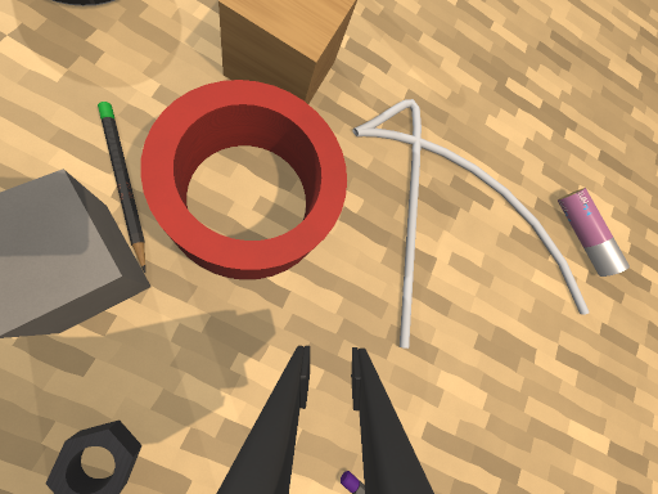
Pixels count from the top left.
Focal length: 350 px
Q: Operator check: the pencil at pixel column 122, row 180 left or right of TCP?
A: left
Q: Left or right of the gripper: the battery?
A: right
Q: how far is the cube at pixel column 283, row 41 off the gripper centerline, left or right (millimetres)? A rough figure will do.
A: left by 28 mm
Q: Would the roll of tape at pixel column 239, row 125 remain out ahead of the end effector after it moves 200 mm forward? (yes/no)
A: no
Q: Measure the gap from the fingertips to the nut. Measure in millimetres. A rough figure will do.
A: 143 mm
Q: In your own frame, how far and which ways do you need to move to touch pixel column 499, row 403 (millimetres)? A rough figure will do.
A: right by 117 mm, down by 85 mm and forward by 79 mm
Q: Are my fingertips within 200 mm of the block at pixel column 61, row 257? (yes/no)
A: yes
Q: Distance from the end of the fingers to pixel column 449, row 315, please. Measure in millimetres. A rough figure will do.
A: 131 mm
